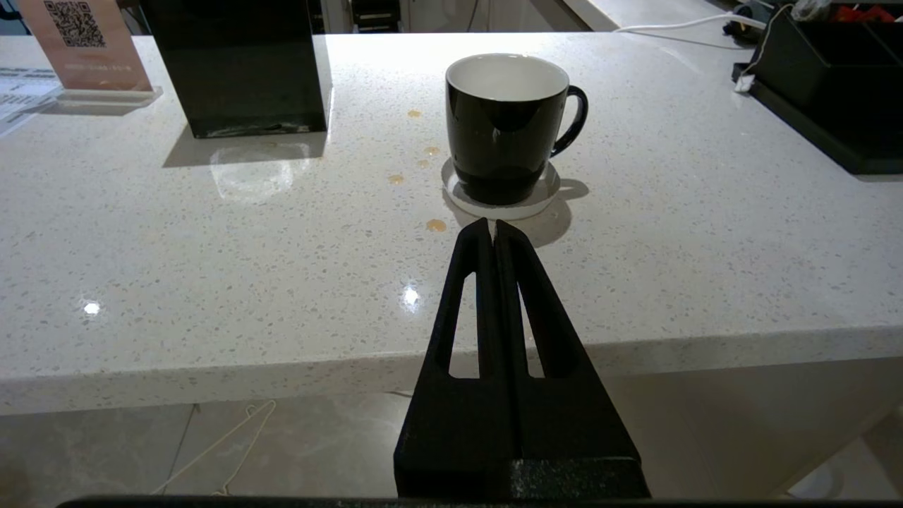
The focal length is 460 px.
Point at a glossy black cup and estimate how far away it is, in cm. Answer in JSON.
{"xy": [504, 133], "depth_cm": 32.7}
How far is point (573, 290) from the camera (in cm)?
32.0
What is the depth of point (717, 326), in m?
0.297
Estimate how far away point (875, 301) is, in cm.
31.6
